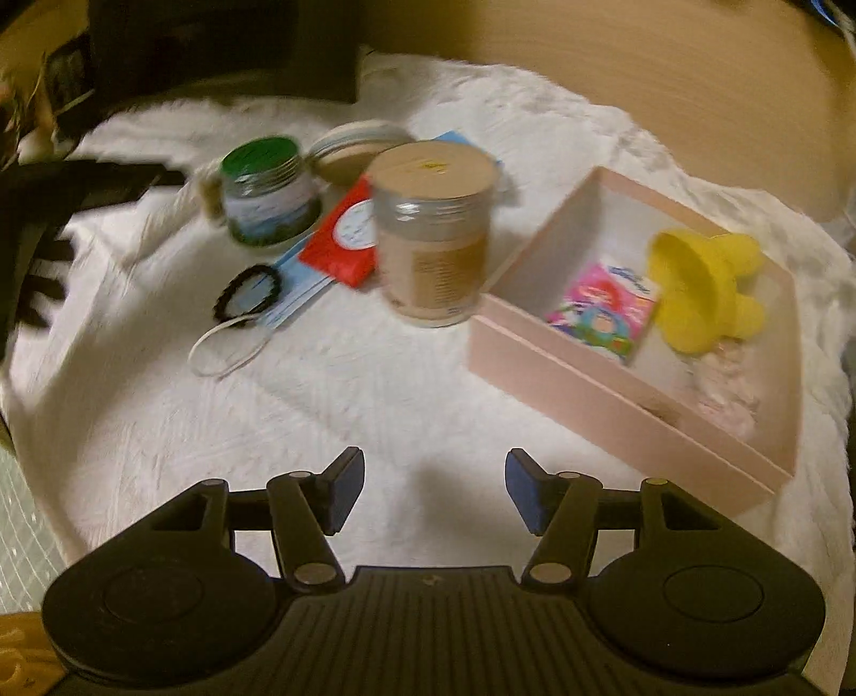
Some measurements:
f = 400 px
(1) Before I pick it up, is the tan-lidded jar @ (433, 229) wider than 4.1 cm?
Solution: yep
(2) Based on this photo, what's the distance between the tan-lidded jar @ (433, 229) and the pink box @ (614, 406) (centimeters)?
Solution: Looks like 14.1 cm.
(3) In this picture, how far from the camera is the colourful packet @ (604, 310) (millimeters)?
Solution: 267 mm, roughly.
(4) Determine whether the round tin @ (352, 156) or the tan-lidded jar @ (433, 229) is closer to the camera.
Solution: The tan-lidded jar is nearer the lens.
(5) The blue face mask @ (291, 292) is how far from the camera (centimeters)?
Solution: The blue face mask @ (291, 292) sits about 30.5 cm away.
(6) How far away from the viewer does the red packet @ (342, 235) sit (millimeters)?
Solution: The camera is 292 mm from the red packet @ (342, 235).
